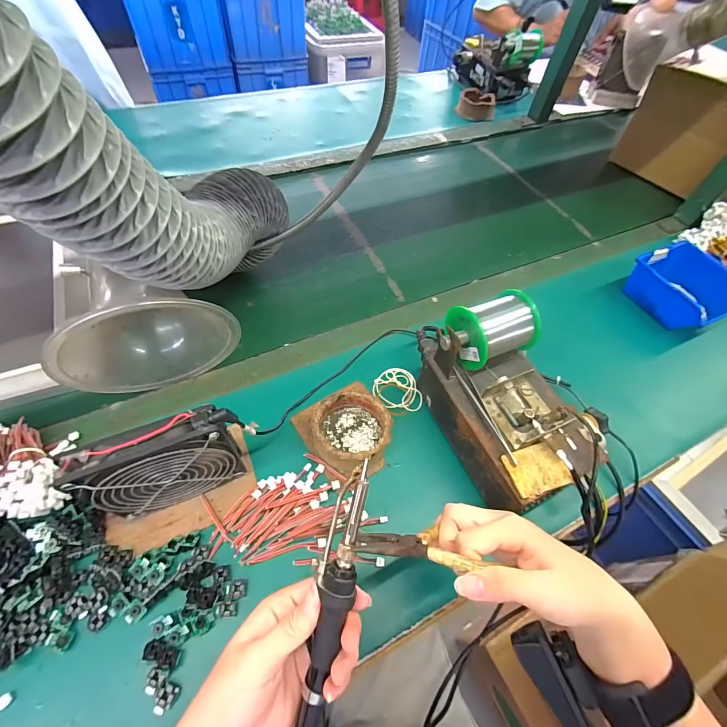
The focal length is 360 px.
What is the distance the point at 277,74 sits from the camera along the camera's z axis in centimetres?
208.3

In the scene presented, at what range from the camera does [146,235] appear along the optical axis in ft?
0.875

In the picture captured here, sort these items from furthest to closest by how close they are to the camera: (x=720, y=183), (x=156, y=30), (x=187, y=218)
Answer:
(x=156, y=30)
(x=720, y=183)
(x=187, y=218)

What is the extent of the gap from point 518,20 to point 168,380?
1649 mm

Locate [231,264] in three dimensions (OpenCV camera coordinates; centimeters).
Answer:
(-14.3, -10.7, 39.0)

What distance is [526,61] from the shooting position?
926 millimetres

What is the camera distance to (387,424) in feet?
1.293

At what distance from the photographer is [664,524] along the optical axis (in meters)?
0.786

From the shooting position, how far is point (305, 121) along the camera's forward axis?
84.9 centimetres

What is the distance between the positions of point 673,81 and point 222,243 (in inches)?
35.25

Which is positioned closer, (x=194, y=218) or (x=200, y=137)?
(x=194, y=218)

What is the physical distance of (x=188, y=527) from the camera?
0.357m

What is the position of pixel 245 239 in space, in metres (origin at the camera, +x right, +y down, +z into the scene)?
(-0.135, -0.142, 0.412)

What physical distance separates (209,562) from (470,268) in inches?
21.72

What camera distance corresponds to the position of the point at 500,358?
416 millimetres

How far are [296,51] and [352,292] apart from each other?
222.3 cm

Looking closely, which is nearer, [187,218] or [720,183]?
[187,218]

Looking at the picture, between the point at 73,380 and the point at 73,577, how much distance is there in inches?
7.13

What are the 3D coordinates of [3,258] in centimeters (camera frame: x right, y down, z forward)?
(-57.5, -16.8, 57.7)

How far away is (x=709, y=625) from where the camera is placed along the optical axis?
0.516 metres

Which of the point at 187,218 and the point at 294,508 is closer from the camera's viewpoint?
the point at 187,218

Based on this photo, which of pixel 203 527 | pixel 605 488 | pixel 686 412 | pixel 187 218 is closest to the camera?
pixel 187 218

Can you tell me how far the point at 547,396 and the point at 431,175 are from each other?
1.879 feet
